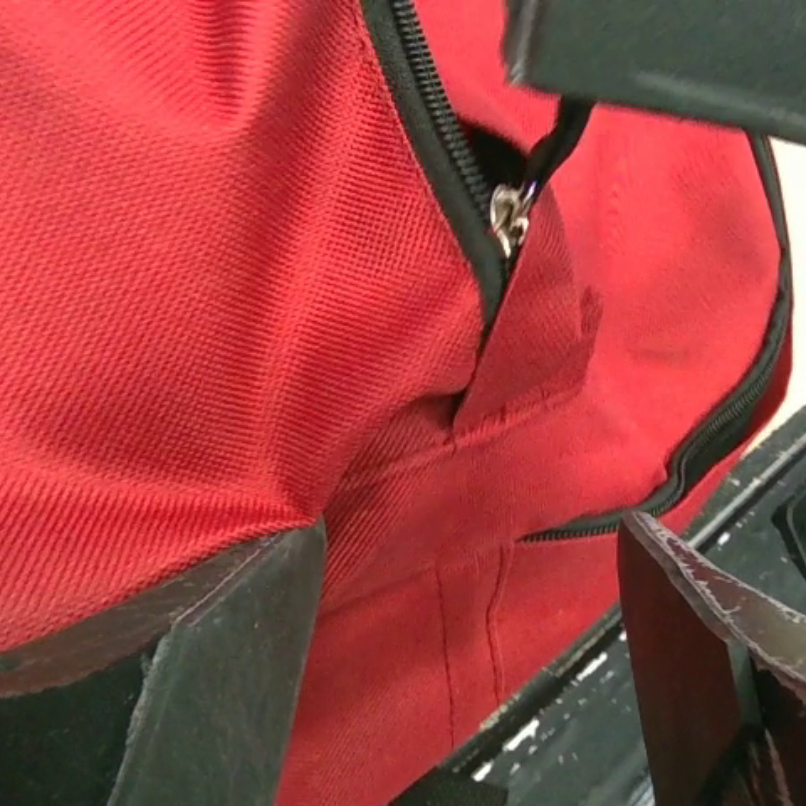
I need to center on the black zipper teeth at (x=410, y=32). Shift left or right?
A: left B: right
A
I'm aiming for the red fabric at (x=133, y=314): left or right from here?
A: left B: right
A
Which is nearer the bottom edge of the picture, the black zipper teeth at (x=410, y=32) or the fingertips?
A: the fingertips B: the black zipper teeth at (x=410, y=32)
A
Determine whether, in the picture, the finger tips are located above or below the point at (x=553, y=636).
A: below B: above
B
